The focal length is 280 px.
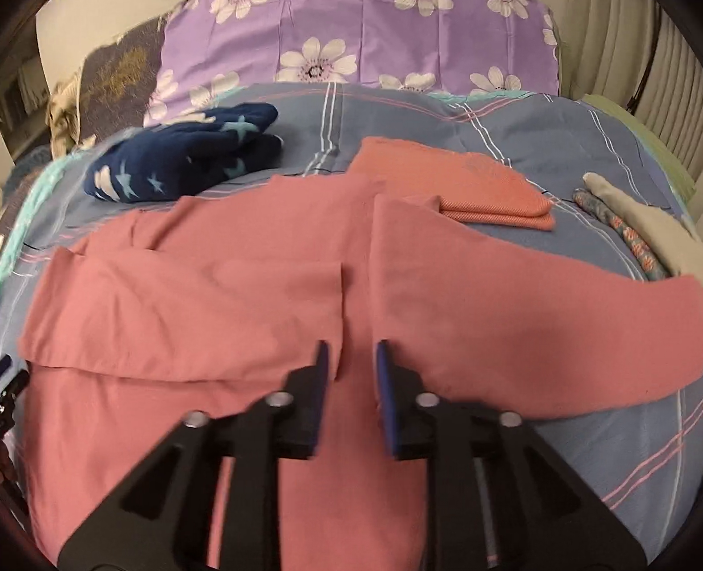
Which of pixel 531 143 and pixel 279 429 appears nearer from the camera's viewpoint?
pixel 279 429

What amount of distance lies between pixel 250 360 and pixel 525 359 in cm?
15.6

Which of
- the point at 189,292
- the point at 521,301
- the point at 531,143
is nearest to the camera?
the point at 521,301

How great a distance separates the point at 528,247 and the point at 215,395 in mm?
239

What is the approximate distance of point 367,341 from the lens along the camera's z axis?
0.147m

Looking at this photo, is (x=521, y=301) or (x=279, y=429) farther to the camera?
(x=521, y=301)

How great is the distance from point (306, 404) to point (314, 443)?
16mm

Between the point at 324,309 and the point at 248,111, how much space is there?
318 millimetres

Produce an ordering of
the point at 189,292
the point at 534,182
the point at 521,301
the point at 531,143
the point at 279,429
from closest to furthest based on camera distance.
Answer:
the point at 279,429
the point at 521,301
the point at 189,292
the point at 534,182
the point at 531,143

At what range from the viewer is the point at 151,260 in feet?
0.627

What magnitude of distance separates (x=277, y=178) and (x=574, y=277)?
27.0 cm

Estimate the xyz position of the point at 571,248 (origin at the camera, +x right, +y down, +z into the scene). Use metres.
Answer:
(0.191, -0.031, 0.179)

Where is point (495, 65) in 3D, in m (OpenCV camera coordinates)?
(0.480, -0.727, 0.590)

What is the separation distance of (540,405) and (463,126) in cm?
54.1

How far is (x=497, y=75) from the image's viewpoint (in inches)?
23.84

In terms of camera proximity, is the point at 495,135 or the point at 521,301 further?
the point at 495,135

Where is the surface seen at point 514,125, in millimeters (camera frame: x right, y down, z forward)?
(327, -318, 406)

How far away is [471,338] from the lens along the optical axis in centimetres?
13.7

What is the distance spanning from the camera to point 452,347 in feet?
0.441

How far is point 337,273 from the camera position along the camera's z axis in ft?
0.557

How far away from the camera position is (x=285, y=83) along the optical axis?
1.584 ft

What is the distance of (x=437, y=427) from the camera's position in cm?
6.7

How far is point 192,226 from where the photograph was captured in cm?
21.3
